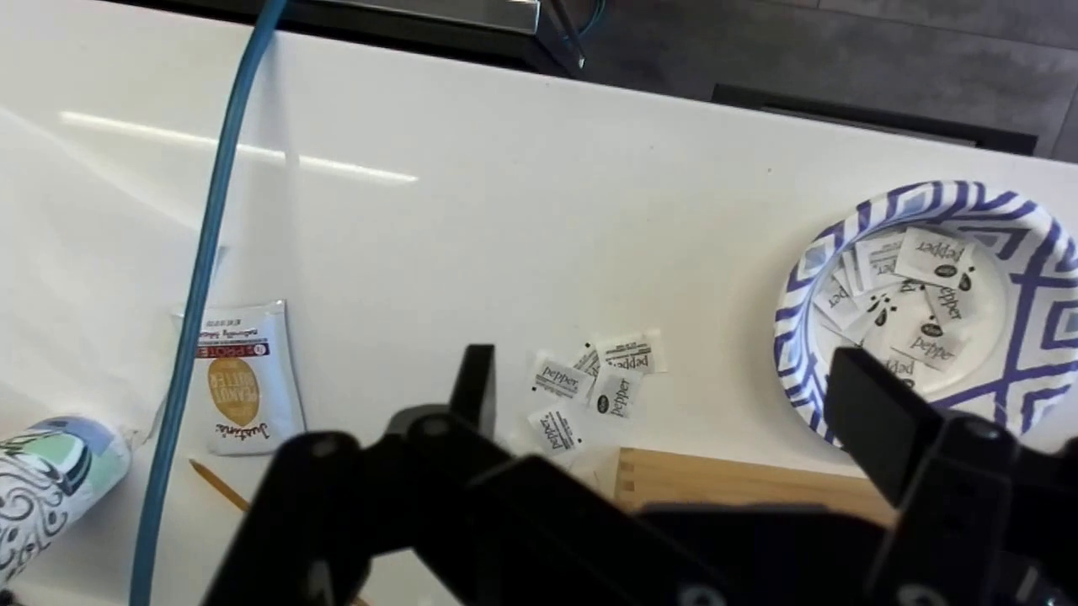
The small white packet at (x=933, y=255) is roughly 35 millimeters across.
